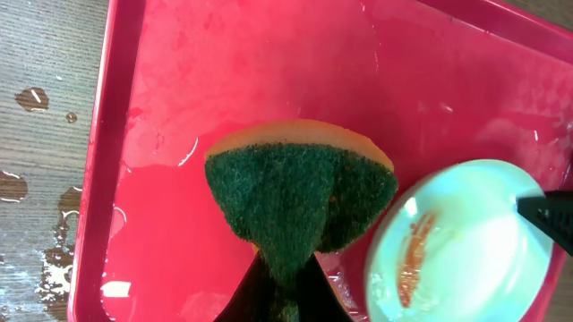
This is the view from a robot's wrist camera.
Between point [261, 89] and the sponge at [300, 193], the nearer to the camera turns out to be the sponge at [300, 193].
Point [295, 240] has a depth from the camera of 7.5 centimeters.
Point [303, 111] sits 20.1 centimeters from the camera.
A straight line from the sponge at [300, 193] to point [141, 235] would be 15.6 centimeters long.
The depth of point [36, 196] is 17.3 centimeters.
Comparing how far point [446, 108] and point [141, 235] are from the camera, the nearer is point [141, 235].
